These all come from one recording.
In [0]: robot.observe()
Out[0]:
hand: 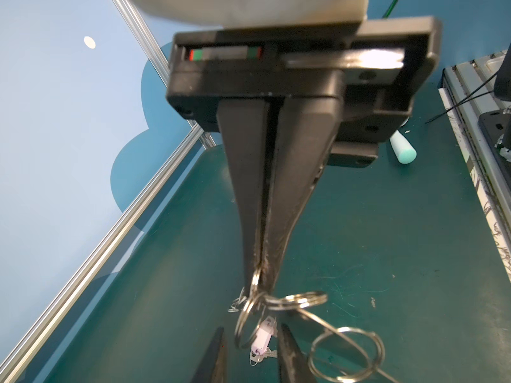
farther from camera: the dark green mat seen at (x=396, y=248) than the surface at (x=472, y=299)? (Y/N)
Y
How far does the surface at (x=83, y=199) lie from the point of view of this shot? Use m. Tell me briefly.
0.496 m, roughly.
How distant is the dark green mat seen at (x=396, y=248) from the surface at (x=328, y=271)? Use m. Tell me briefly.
Roughly 0.095 m in a straight line.
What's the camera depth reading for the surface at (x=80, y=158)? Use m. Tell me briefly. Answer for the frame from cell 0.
0.501 m.
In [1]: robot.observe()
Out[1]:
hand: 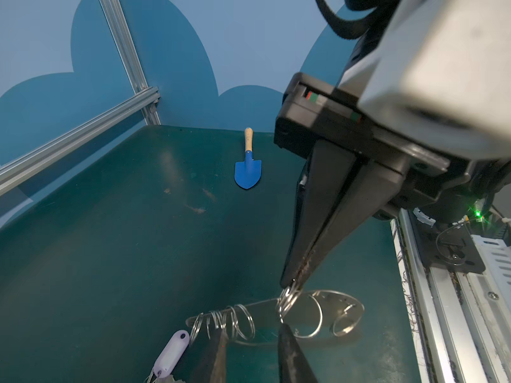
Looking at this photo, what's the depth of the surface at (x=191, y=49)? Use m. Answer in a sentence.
That's 0.603 m.
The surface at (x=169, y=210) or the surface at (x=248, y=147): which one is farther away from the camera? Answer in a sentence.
The surface at (x=248, y=147) sits farther back.
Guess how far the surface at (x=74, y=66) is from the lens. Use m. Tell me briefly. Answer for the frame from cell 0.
Somewhere near 0.511 m.
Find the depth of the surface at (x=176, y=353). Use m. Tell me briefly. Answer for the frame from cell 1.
0.227 m.
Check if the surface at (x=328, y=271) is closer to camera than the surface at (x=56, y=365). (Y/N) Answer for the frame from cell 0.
Y
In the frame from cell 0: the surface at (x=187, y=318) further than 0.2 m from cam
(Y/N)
Y
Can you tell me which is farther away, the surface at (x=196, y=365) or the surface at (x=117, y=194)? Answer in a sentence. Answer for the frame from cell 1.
The farther one is the surface at (x=117, y=194).
